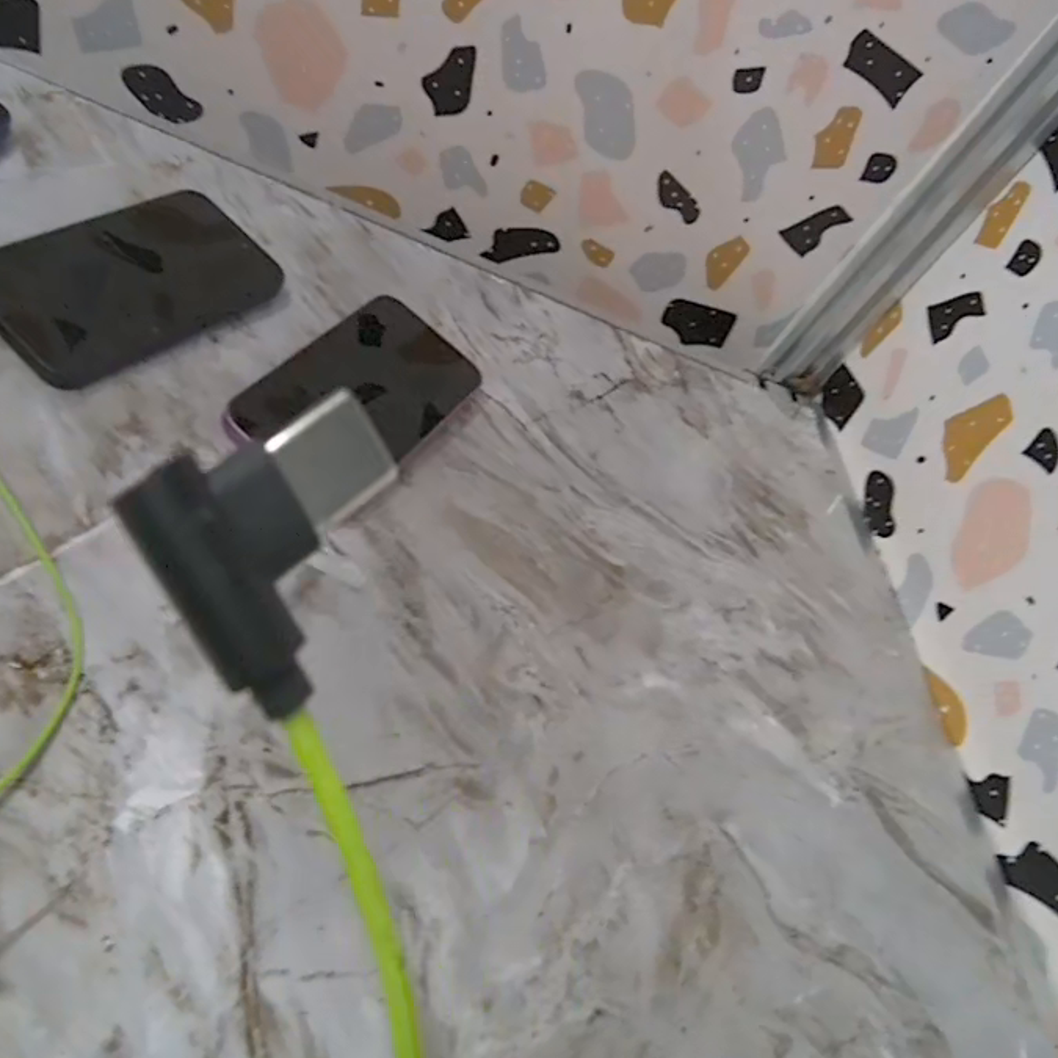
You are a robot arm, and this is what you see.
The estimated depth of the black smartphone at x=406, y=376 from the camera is 52.0 cm.
